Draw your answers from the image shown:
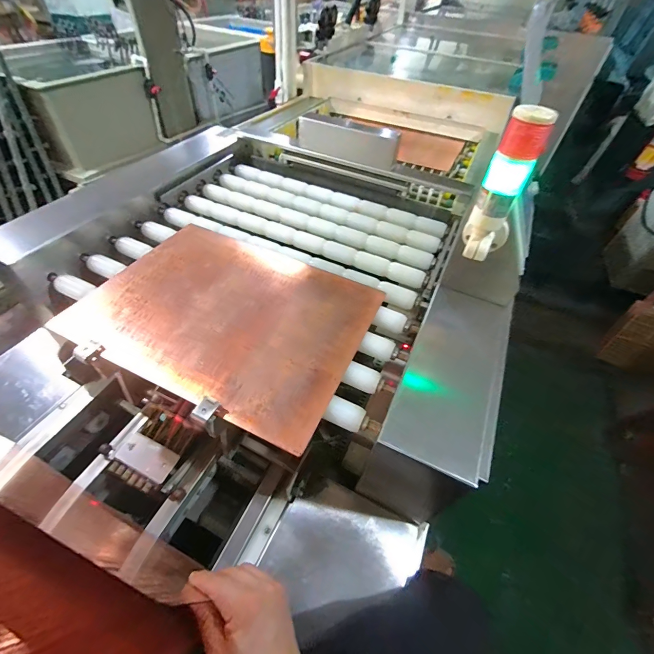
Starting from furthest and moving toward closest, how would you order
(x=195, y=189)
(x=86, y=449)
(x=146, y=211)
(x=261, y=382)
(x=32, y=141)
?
(x=32, y=141), (x=195, y=189), (x=146, y=211), (x=86, y=449), (x=261, y=382)

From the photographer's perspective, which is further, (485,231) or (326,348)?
(326,348)

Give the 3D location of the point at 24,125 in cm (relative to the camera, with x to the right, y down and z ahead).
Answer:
(-162.2, -108.4, 174.1)

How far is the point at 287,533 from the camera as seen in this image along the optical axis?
1.975 feet

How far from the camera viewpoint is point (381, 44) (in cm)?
214.5

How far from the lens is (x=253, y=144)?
3.853 feet

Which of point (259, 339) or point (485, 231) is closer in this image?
point (485, 231)

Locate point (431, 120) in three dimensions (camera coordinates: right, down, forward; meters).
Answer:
(0.447, -0.884, 1.387)

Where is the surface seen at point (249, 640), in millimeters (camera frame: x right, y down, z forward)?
(-71, 287, 298)

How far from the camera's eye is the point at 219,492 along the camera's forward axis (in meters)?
0.771

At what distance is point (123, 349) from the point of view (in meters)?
0.588

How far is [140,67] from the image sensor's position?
2059mm

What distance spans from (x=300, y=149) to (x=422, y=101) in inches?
27.77

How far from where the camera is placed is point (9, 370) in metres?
0.783

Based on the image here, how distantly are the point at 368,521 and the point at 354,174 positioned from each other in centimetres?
94.4

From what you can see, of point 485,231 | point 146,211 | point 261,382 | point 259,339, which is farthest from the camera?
point 146,211

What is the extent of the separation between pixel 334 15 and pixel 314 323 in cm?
181.0

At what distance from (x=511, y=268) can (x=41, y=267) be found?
97.2cm

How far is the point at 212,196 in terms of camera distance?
0.989 metres

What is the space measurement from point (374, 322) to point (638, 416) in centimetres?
166.5

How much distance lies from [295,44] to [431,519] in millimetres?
1768

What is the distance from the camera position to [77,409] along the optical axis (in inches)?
28.75

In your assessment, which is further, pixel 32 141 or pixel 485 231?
pixel 32 141
